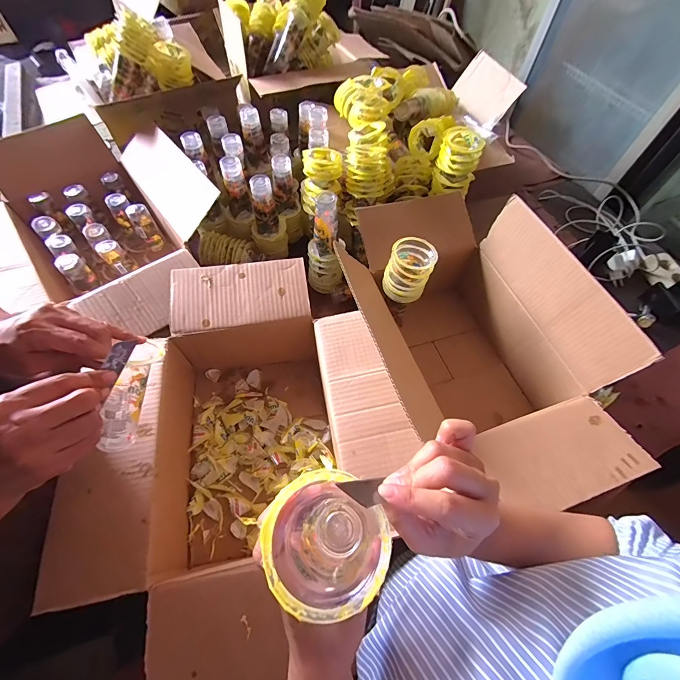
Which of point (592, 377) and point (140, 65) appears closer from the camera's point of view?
point (592, 377)

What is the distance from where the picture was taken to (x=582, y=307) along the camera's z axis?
1.632 ft

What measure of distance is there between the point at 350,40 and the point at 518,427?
1.325 metres

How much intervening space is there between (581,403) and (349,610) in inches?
19.29

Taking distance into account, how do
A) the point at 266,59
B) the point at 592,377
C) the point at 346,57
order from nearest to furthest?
the point at 592,377, the point at 266,59, the point at 346,57

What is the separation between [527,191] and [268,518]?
3.690 ft

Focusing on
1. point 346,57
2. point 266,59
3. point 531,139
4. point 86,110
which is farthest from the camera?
point 531,139

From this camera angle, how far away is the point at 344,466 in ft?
1.426

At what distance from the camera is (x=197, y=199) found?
619 mm

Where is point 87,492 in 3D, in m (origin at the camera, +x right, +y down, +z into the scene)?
(-0.313, 0.189, 0.404)

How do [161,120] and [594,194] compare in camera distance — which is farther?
[594,194]

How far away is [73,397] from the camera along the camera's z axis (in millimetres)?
260

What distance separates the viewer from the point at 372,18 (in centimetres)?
114.8

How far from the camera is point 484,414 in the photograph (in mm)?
615

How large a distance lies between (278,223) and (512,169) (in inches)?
33.88

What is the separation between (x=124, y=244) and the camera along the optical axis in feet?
2.510

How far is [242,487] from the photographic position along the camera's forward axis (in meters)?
0.526

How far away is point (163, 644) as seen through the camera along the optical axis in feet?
1.121

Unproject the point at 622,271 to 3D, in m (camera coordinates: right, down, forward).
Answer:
(0.695, -0.168, 0.804)

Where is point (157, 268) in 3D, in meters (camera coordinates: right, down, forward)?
(-0.335, -0.130, 0.598)

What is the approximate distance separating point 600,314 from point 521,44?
174.2cm

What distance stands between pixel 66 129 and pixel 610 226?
1.371 meters

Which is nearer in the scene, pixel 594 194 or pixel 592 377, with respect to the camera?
pixel 592 377
